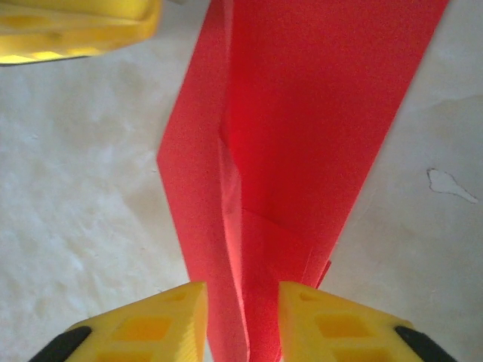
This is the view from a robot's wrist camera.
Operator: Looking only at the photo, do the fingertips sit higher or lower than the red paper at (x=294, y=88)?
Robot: Lower.
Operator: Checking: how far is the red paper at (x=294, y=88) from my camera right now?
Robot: 119 millimeters.
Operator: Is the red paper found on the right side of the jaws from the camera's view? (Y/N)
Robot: Y.
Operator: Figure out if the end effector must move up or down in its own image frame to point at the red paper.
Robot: Up.
